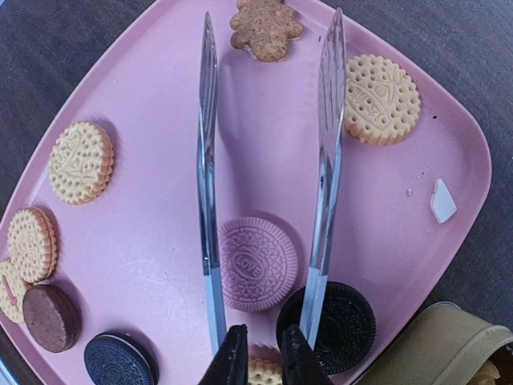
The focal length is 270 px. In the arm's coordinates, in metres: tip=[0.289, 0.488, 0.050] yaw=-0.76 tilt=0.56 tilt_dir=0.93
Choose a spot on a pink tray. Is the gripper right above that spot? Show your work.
Pink tray: at (129, 268)
Where the gripper would land: (269, 313)
Gap right in the picture ≈ -0.074 m
Gap up in the picture ≈ 0.020 m
Picture right, in the arm's axes = (cos(yaw), sin(yaw)) = (cos(-0.76), sin(-0.76)) = (0.725, -0.689)
Picture up, in the arm's axes = (-sin(yaw), cos(yaw)) = (0.689, 0.725)
Move = gap right * picture right + gap up * picture up = -0.074 * (0.725, -0.689) + 0.020 * (0.689, 0.725) = (-0.040, 0.065) m
New position = tip + move = (0.289, 0.488) + (-0.040, 0.065) = (0.249, 0.553) m
Distance to move = sqrt((-0.040)^2 + 0.065^2) = 0.076 m
Lined up (within 0.02 m)? 0.076 >= 0.02, so no
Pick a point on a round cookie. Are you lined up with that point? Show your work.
Round cookie: at (381, 96)
Where the gripper would land: (269, 313)
Gap right in the picture ≈ 0.058 m
Gap up in the picture ≈ 0.101 m
Picture right, in the arm's axes = (cos(yaw), sin(yaw)) = (cos(-0.76), sin(-0.76)) = (0.725, -0.689)
Picture up, in the arm's axes = (-sin(yaw), cos(yaw)) = (0.689, 0.725)
Move = gap right * picture right + gap up * picture up = 0.058 * (0.725, -0.689) + 0.101 * (0.689, 0.725) = (0.112, 0.033) m
New position = tip + move = (0.289, 0.488) + (0.112, 0.033) = (0.401, 0.521) m
Distance to move = sqrt(0.112^2 + 0.033^2) = 0.117 m
Lined up (within 0.02 m)? 0.117 >= 0.02, so no
